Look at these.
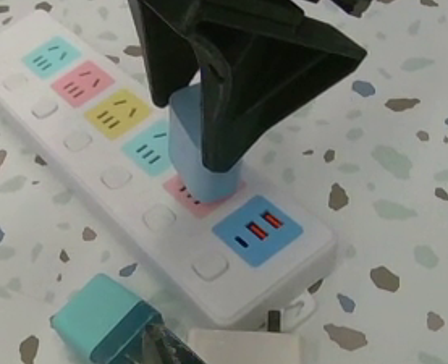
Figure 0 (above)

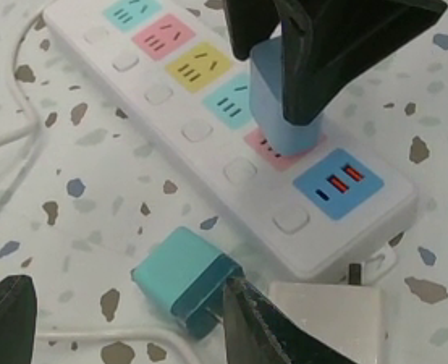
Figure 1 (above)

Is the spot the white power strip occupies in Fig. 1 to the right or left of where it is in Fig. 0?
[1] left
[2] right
2
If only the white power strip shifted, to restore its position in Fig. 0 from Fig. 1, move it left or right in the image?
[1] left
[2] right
1
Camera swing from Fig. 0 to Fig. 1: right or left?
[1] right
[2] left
2
